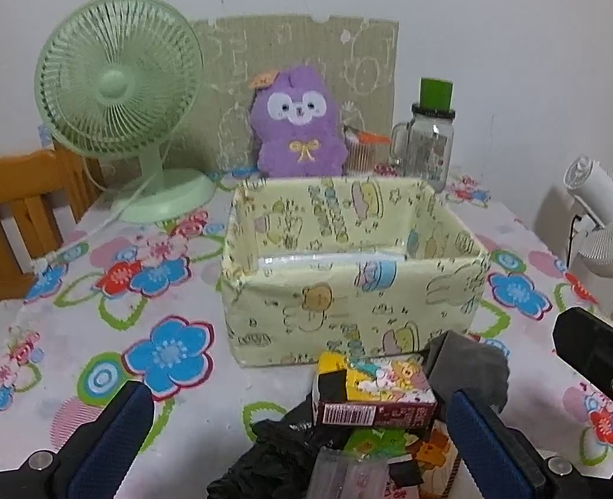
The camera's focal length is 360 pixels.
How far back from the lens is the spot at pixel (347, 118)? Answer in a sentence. Seen from the camera, the spot at pixel (347, 118) lies at a depth of 635 mm.
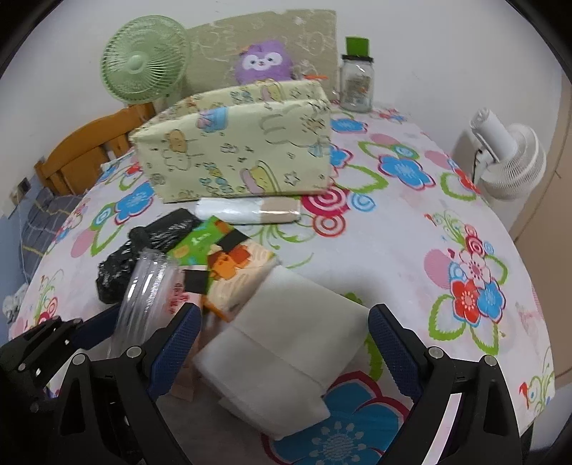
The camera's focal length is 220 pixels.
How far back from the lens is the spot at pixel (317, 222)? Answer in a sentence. Seen from the camera, the spot at pixel (317, 222) lies at a depth of 194 mm.
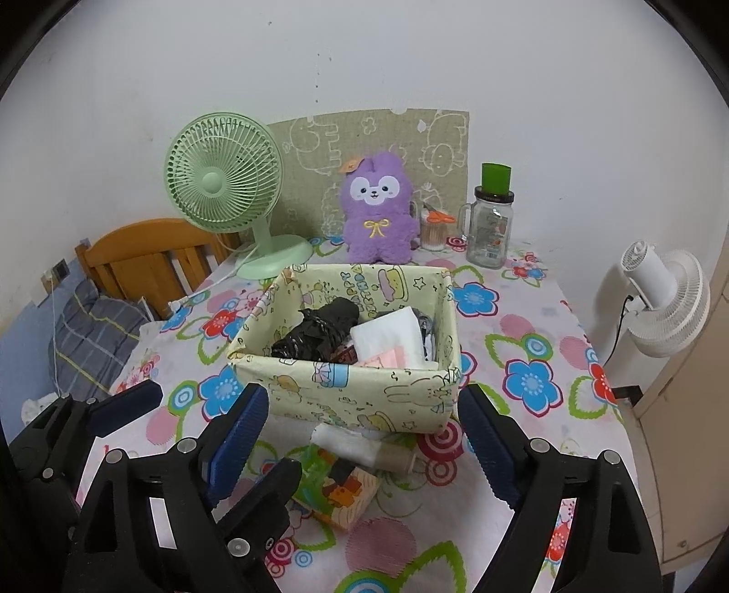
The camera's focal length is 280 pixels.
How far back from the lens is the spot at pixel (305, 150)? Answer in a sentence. Seen from the camera, the spot at pixel (305, 150) lies at a depth of 521 mm.
